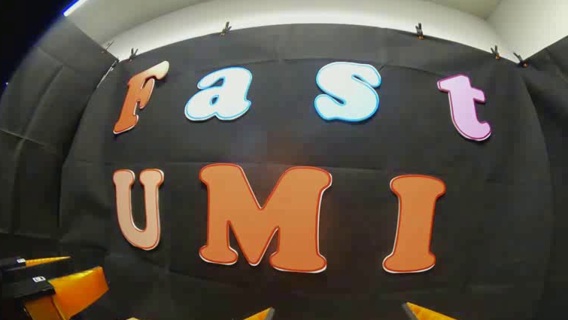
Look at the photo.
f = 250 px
Q1. From the camera, how far is point (278, 151)? Tell me briefly.
A1. Measured from the camera, point (278, 151) is 64.3 cm away.

Q2. the depth at point (163, 262)? Tell me briefly.
A2. The image puts point (163, 262) at a depth of 65.5 cm.

Q3. Judging from the image, how far is point (257, 175) from point (269, 199)? Tell me briefly.
A3. Between point (257, 175) and point (269, 199), the distance is 8.0 cm.

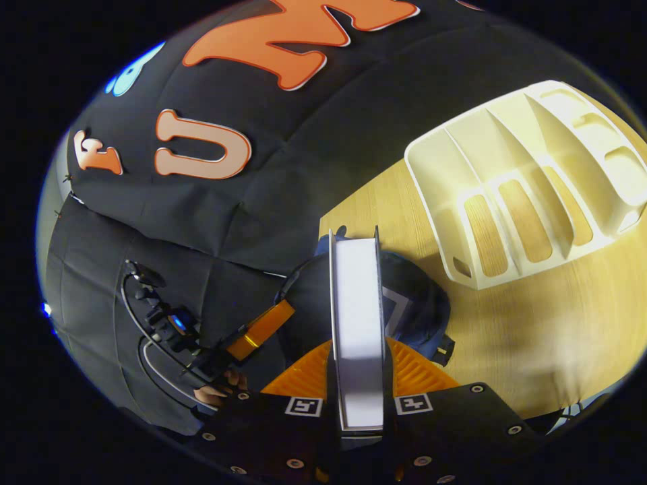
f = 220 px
Q4. From the camera, how far is point (457, 343)? Tell me briefly.
A4. Measured from the camera, point (457, 343) is 29.6 cm away.

Q5. the depth at point (331, 217)? Tell me briefly.
A5. The image puts point (331, 217) at a depth of 82.6 cm.

Q6. Judging from the image, how far is point (220, 365) from point (367, 195)? Tell me briefly.
A6. Between point (220, 365) and point (367, 195), the distance is 64.7 cm.

